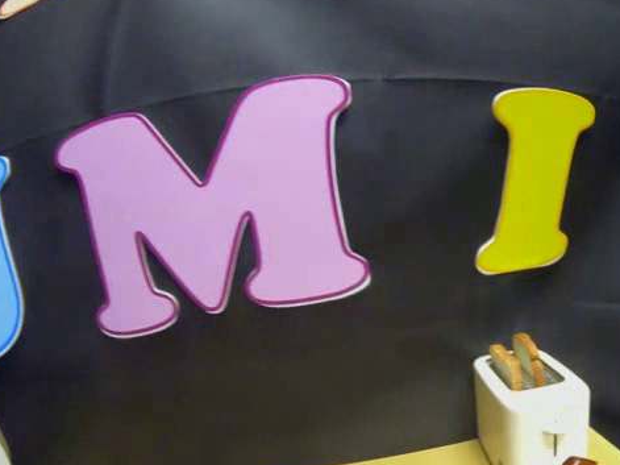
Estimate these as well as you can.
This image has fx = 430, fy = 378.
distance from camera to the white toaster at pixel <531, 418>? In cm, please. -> 41.1 centimeters.
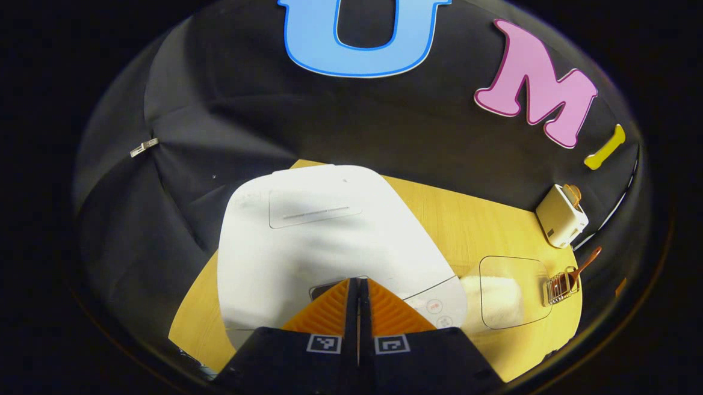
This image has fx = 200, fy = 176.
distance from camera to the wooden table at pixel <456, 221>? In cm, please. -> 48.3 centimeters.
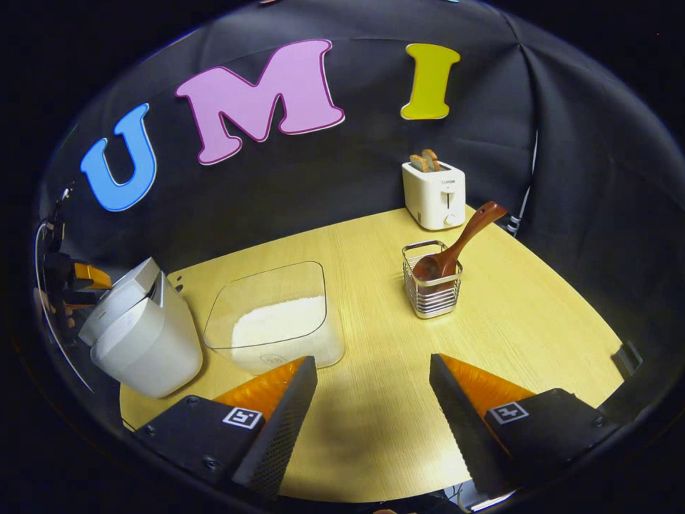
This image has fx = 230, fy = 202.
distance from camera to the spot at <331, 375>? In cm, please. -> 30.2 centimeters.
